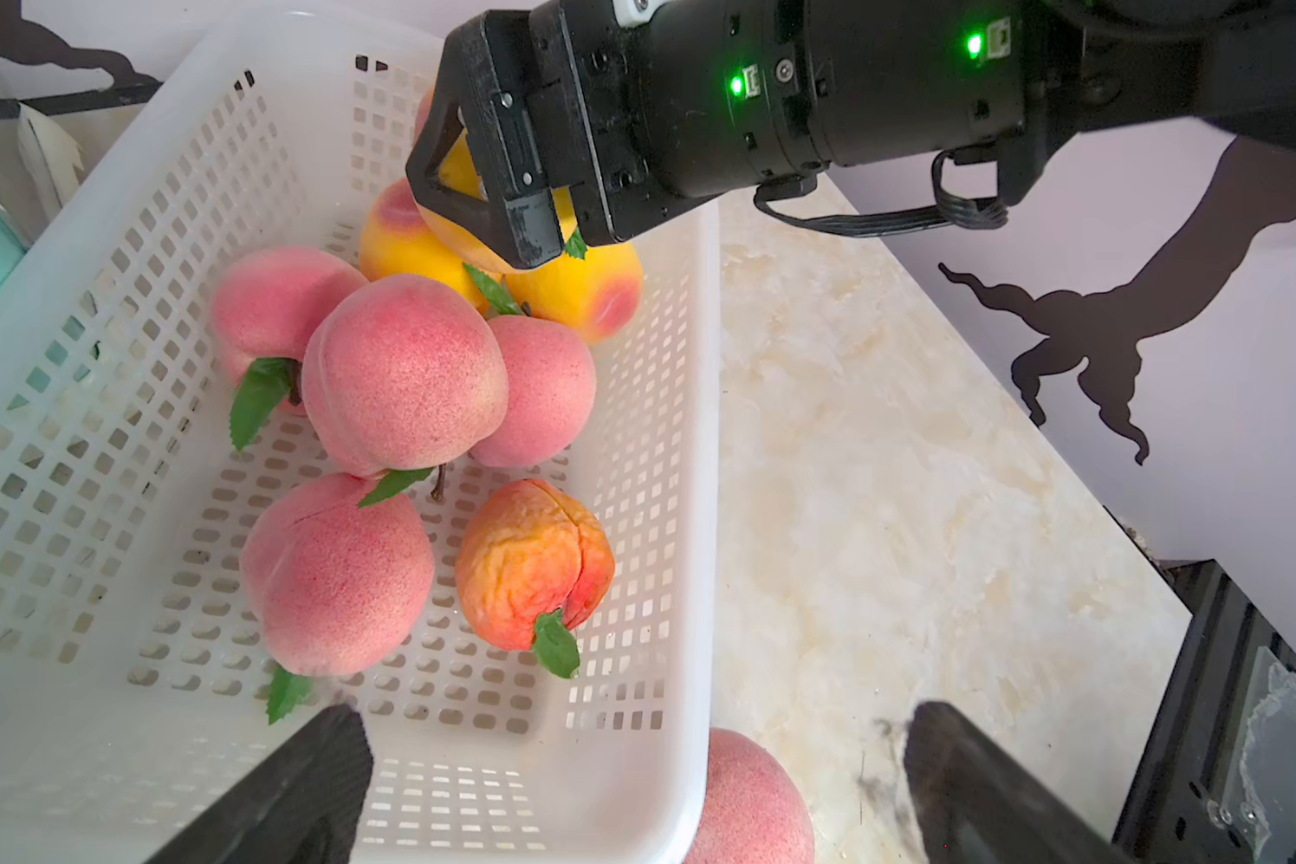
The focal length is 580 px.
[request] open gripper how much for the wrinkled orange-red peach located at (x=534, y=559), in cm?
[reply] ~6.8 cm
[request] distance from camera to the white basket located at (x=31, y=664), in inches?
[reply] ~8.0 in
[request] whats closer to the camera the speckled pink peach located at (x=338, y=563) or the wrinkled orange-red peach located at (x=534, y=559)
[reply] the speckled pink peach
